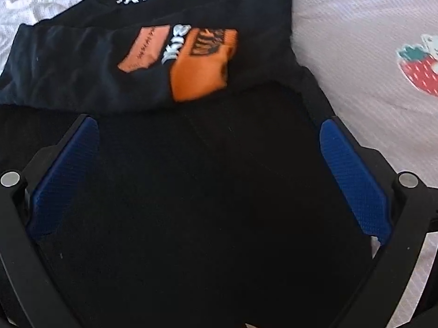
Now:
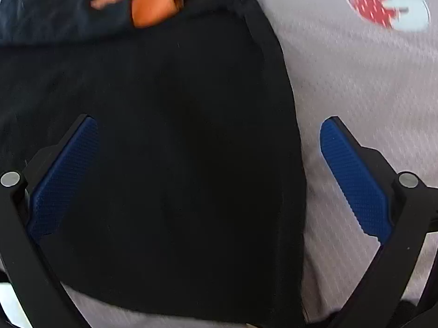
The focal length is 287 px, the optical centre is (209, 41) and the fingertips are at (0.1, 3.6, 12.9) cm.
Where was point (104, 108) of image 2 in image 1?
[145, 198]
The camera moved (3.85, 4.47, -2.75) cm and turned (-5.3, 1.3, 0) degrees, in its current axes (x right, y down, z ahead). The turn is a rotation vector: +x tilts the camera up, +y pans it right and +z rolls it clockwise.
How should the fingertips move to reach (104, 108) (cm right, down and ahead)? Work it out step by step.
Same point in image 1: (145, 198)
Lens distortion: too large to triangulate
Estimated depth ≈ 21.6 cm
Right of the camera ≈ -8.4 cm
Down from the camera ≈ 5.4 cm
From the fingertips = (right, down, depth) − fingertips = (-8.4, 5.4, 21.6) − (0.1, 3.6, 12.9) = (-8.5, 1.8, 8.7) cm
Between the fingers? no
